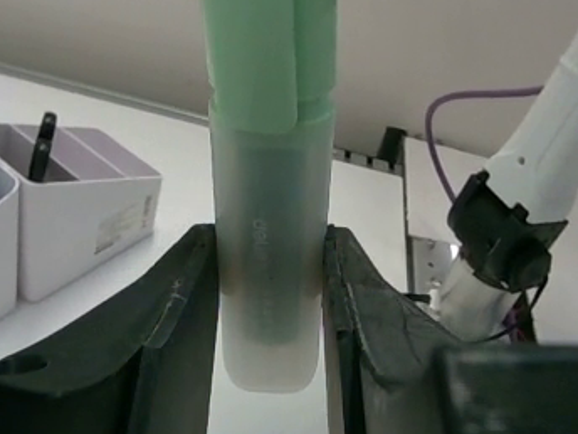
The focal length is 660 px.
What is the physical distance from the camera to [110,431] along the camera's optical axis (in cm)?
6.8

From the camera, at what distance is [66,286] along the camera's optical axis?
57.1cm

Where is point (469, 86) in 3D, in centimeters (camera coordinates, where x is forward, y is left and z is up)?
(82.6, -23.1, 16.7)

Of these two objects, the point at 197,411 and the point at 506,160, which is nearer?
the point at 197,411

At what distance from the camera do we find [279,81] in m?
0.108

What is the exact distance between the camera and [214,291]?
14.0cm

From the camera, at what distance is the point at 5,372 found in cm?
7.1

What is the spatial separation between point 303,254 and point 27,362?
0.069 m

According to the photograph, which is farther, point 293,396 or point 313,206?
point 293,396

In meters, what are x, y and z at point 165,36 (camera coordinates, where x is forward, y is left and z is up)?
(0.820, 0.157, 0.230)

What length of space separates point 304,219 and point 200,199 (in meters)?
0.575

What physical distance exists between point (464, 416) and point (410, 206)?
2.410 ft

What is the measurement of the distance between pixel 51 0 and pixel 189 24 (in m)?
0.175

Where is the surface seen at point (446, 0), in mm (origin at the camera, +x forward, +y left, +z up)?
(756, -186, 255)

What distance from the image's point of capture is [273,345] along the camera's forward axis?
5.90 inches

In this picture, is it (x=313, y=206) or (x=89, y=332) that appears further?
(x=313, y=206)

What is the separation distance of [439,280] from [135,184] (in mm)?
318

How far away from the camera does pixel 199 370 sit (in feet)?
0.406

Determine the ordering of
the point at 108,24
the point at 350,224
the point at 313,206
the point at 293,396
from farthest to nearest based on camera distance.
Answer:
the point at 108,24 > the point at 350,224 > the point at 293,396 > the point at 313,206

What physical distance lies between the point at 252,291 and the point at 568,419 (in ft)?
0.360

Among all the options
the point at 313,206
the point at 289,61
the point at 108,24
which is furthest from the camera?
the point at 108,24

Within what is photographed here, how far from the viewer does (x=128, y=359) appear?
0.077m

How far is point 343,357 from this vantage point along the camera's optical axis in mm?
87
